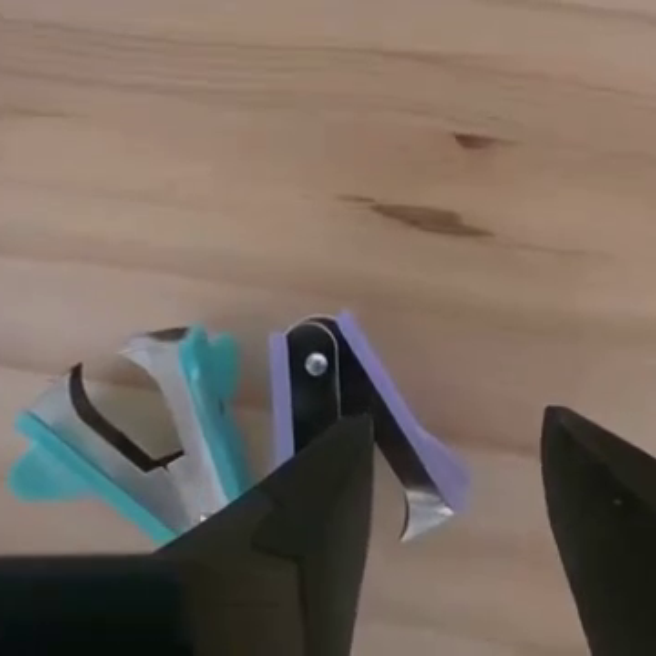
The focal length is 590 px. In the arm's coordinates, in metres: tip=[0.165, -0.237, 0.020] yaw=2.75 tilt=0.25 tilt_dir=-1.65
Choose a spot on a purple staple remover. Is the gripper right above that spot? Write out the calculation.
Purple staple remover: pixel (332, 383)
Going straight down, the gripper lands at: (461, 393)
Offset right in the picture ≈ -0.029 m
Offset up in the picture ≈ 0.004 m
Picture right, in the arm's axes = (cos(yaw), sin(yaw)) = (cos(2.75), sin(2.75)) = (-0.924, 0.382)
Picture up, in the arm's axes = (-sin(yaw), cos(yaw)) = (-0.382, -0.924)
Move = offset right · picture right + offset up · picture up = -0.029 · (-0.924, 0.382) + 0.004 · (-0.382, -0.924) = (0.025, -0.015) m
Target = tip + move = (0.165, -0.237) + (0.025, -0.015) = (0.190, -0.252) m
Distance to move = √(0.025² + (-0.015)²) = 0.029 m
Lined up (within 0.02 m)? 0.029 ≥ 0.02, so no
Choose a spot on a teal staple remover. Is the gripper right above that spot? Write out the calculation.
Teal staple remover: pixel (166, 491)
Going straight down, the gripper lands at: (461, 393)
Offset right in the picture ≈ -0.066 m
Offset up in the picture ≈ -0.021 m
Picture right, in the arm's axes = (cos(yaw), sin(yaw)) = (cos(2.75), sin(2.75)) = (-0.924, 0.382)
Picture up, in the arm's axes = (-sin(yaw), cos(yaw)) = (-0.382, -0.924)
Move = offset right · picture right + offset up · picture up = -0.066 · (-0.924, 0.382) + (-0.021) · (-0.382, -0.924) = (0.069, -0.006) m
Target = tip + move = (0.165, -0.237) + (0.069, -0.006) = (0.234, -0.243) m
Distance to move = √(0.069² + (-0.006)²) = 0.069 m
Lined up (within 0.02 m)? 0.069 ≥ 0.02, so no
